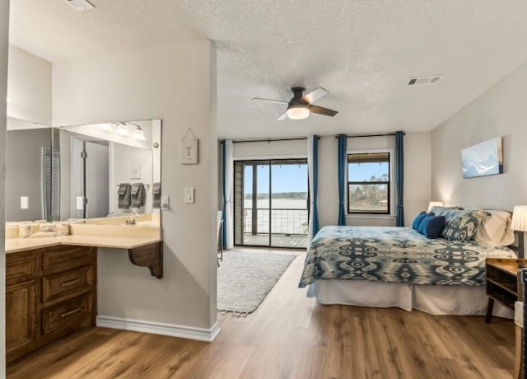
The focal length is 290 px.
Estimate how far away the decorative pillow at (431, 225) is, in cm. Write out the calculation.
Opposite edges: (418, 226), (444, 226)
True size: about 31.9 cm
Size in pixels = 444 - 418 = 26 px
Depth = focal length * true size / size in pixels = 290 * 31.9 / 26 = 355.8 cm
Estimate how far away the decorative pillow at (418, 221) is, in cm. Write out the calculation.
Opposite edges: (423, 211), (413, 229)
True size: about 31.6 cm
Size in pixels = sqrt((423 - 413)^2 + (229 - 211)^2) = 21 px
Depth = focal length * true size / size in pixels = 290 * 31.6 / 21 = 436.4 cm
